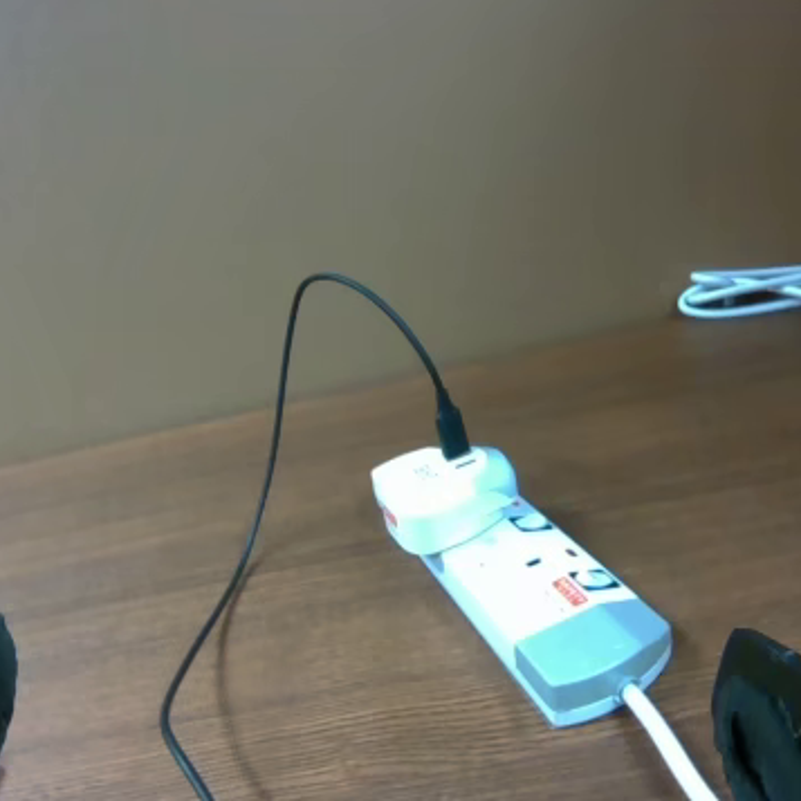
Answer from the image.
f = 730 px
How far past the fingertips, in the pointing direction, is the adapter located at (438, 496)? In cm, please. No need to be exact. 24 centimetres
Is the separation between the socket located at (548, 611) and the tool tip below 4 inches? no
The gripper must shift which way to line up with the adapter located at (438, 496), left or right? right
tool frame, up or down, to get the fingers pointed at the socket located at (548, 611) down
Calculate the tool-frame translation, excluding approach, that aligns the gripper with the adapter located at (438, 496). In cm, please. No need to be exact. 4 centimetres to the right / 13 centimetres down
